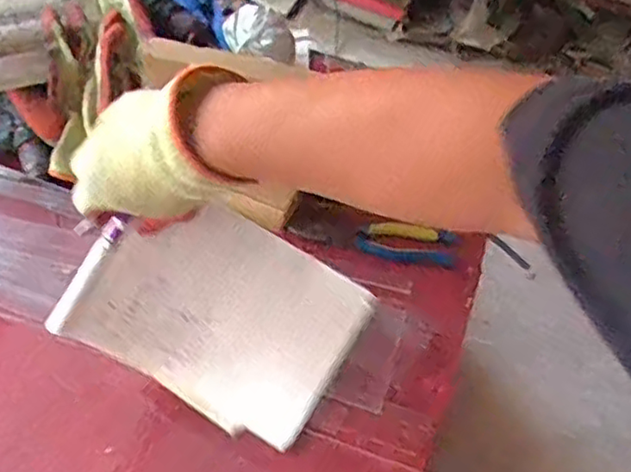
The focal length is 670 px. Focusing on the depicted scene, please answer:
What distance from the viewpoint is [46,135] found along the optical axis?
795 millimetres

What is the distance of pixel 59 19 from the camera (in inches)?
32.23

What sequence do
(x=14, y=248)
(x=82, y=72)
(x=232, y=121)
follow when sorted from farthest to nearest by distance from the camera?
1. (x=82, y=72)
2. (x=14, y=248)
3. (x=232, y=121)

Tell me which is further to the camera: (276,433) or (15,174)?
(15,174)

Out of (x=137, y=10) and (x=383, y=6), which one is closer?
(x=137, y=10)

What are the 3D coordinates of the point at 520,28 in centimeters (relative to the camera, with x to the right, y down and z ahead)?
(77.1, -78.1, 253.4)

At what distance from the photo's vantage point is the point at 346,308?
673 millimetres

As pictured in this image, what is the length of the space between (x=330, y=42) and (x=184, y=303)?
235.7 cm

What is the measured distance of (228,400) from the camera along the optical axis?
65.6 cm

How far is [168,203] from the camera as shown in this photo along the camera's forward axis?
19.62 inches

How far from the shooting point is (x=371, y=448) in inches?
25.73

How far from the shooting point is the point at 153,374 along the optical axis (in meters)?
0.66

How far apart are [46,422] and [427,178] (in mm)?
455

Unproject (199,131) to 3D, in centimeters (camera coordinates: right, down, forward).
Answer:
(-7.8, -7.1, 45.4)

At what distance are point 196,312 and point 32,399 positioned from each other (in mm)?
180

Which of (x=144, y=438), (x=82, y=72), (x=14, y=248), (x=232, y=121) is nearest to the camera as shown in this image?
(x=232, y=121)

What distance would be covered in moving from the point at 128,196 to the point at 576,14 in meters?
2.36

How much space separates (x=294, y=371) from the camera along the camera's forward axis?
2.199 feet

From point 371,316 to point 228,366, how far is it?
0.15 meters

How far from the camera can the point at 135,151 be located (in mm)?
484

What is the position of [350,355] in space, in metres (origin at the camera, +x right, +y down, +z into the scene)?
(0.035, 0.121, 0.679)

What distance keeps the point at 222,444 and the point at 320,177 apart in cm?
32.6

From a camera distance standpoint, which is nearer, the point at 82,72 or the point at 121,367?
the point at 121,367
